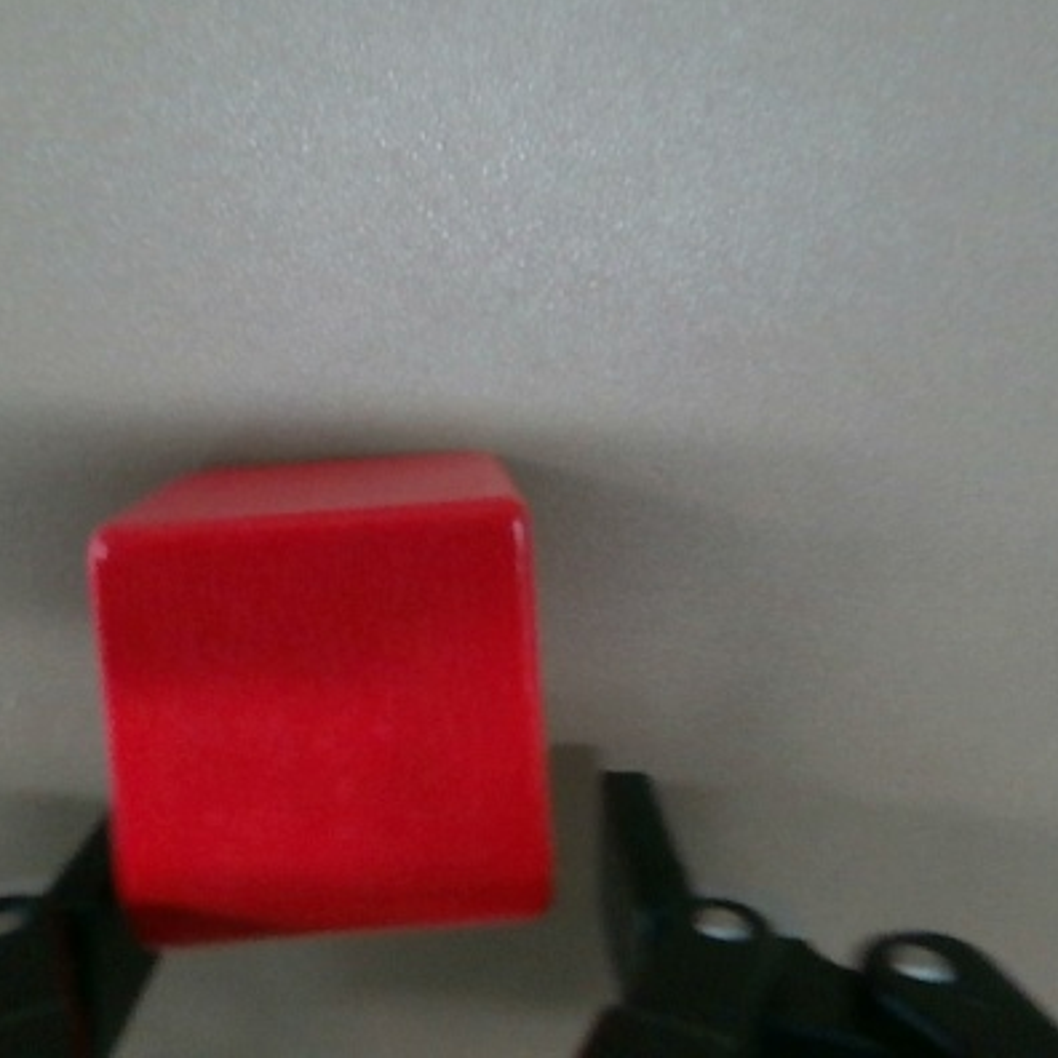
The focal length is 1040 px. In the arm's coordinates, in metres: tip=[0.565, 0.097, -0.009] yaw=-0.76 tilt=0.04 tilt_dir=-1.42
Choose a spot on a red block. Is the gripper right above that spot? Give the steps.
Red block: pixel (321, 698)
Going straight down, the gripper lands at: (392, 819)
Gap right in the image ≈ -0.005 m
Gap up in the image ≈ 0.038 m
Image right, in the arm's axes = (cos(yaw), sin(yaw)) = (cos(-0.76), sin(-0.76)) = (0.725, -0.689)
Image up, in the arm's axes = (-sin(yaw), cos(yaw)) = (0.689, 0.725)
Move = gap right × image right + gap up × image up = -0.005 × (0.725, -0.689) + 0.038 × (0.689, 0.725) = (0.023, 0.031) m
Target = tip + move = (0.565, 0.097) + (0.023, 0.031) = (0.588, 0.128) m
Length of the move = √(0.023² + 0.031²) = 0.039 m
Lined up (within 0.02 m)? 0.039 ≥ 0.02, so no
